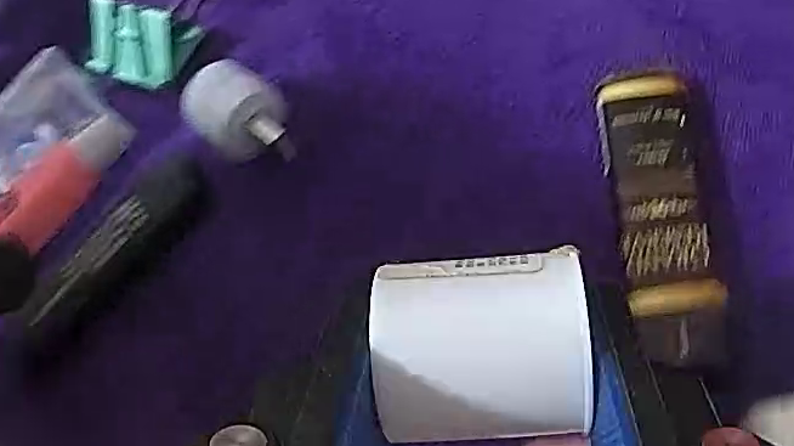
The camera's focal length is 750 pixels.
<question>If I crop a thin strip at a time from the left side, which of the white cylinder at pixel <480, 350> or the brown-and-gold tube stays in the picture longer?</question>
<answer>The brown-and-gold tube</answer>
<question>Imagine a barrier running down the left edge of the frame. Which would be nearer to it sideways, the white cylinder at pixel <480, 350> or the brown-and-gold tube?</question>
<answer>The white cylinder</answer>
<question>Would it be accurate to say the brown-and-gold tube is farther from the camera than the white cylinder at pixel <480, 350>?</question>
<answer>Yes</answer>
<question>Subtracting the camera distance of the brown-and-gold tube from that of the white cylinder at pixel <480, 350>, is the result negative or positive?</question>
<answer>Negative</answer>
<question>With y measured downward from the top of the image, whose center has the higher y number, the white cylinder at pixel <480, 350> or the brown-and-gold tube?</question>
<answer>The white cylinder</answer>
